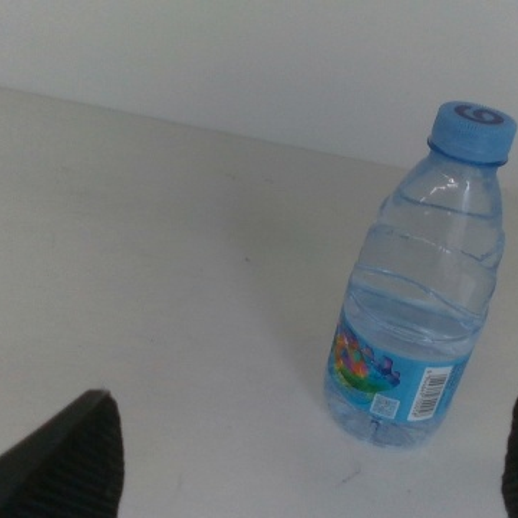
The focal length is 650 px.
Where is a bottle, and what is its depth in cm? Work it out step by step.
Pixel: (420, 288)
Opposite edges: (361, 250), (489, 296)
Apparent size = √((489 - 361)² + (296 - 250)²) = 136 px
Physical size ≈ 5.8 cm
Distance = focal length · physical size / apparent size = 650 · 5.8 / 136 = 27.7 cm
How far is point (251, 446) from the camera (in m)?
0.305
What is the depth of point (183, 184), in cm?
51.2
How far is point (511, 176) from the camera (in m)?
0.619
